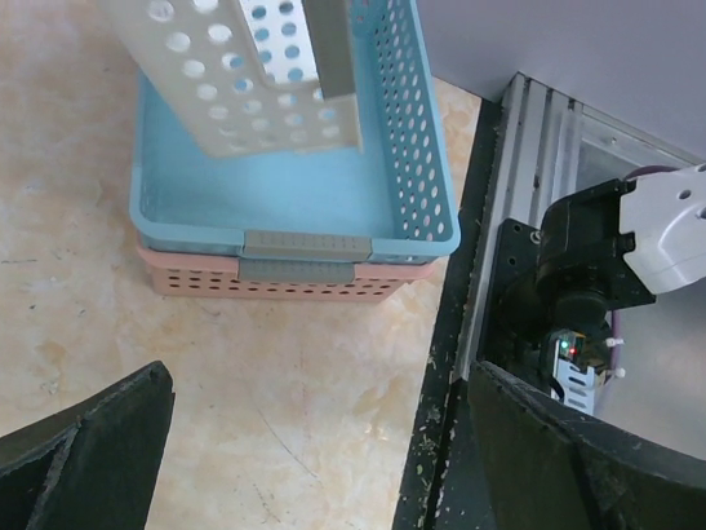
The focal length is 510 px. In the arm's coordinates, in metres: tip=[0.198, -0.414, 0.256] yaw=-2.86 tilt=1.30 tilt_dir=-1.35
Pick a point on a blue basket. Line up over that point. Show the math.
Blue basket: pixel (376, 206)
Where the gripper would land: (257, 473)
Gap right in the image ≈ 0.089 m
Gap up in the image ≈ 0.220 m
Image right, in the arm's axes = (cos(yaw), sin(yaw)) = (cos(-2.86), sin(-2.86)) = (-0.961, -0.278)
Image up, in the arm's axes = (-sin(yaw), cos(yaw)) = (0.278, -0.961)
Move = gap right × image right + gap up × image up = 0.089 × (-0.961, -0.278) + 0.220 × (0.278, -0.961) = (-0.024, -0.236) m
Target = tip + move = (0.198, -0.414) + (-0.024, -0.236) = (0.174, -0.650) m
Length of the move = √((-0.024)² + (-0.236)²) = 0.237 m
Lined up before the move (within 0.02 m)? 0.237 ≥ 0.02, so no
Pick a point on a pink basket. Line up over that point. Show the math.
Pink basket: pixel (180, 274)
Where the gripper would land: (257, 473)
Gap right in the image ≈ -0.065 m
Gap up in the image ≈ 0.125 m
Image right, in the arm's axes = (cos(yaw), sin(yaw)) = (cos(-2.86), sin(-2.86)) = (-0.961, -0.278)
Image up, in the arm's axes = (-sin(yaw), cos(yaw)) = (0.278, -0.961)
Move = gap right × image right + gap up × image up = -0.065 × (-0.961, -0.278) + 0.125 × (0.278, -0.961) = (0.097, -0.102) m
Target = tip + move = (0.198, -0.414) + (0.097, -0.102) = (0.295, -0.516) m
Length of the move = √(0.097² + (-0.102)²) = 0.141 m
Lined up before the move (within 0.02 m)? 0.141 ≥ 0.02, so no
